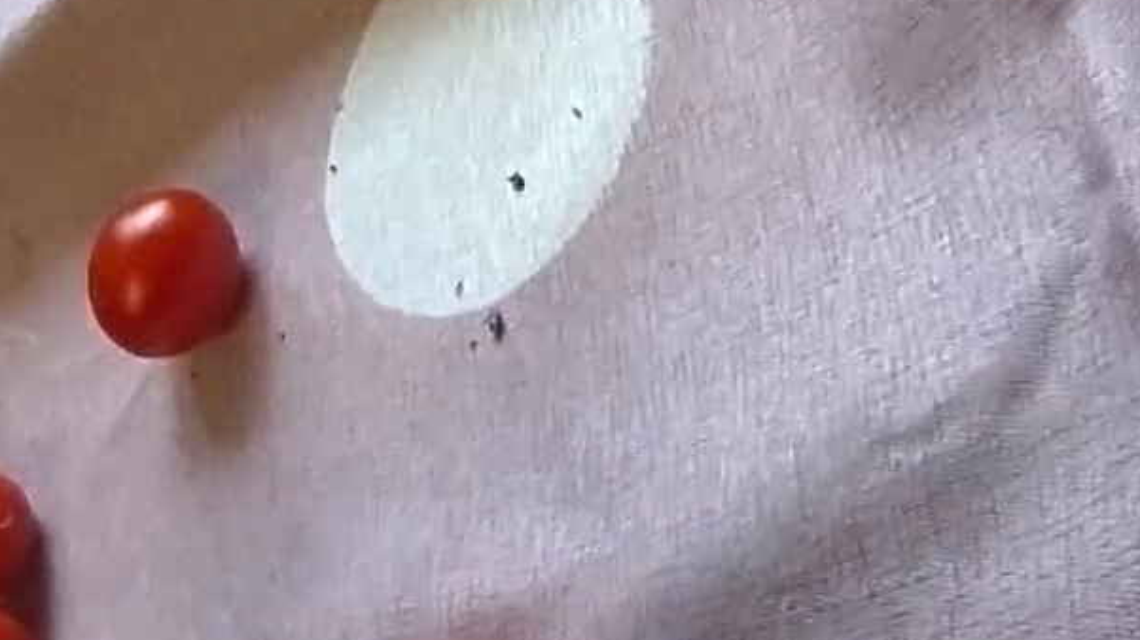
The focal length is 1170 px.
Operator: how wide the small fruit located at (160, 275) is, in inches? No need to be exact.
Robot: 1 in wide.
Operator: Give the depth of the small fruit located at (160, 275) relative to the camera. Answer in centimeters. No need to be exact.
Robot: Close to 20 cm.
